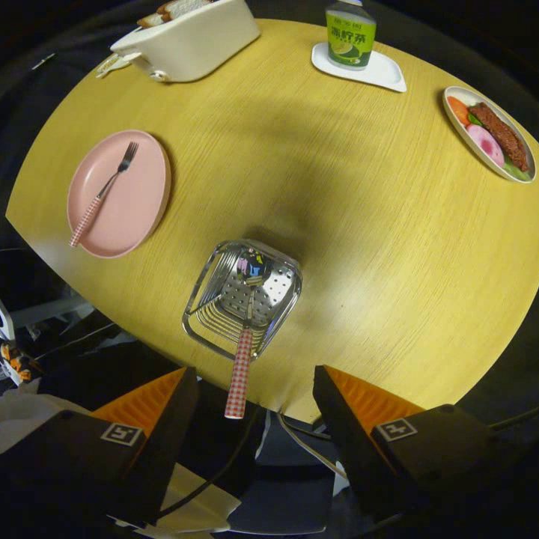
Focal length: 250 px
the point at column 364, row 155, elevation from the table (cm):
0
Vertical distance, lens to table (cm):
28
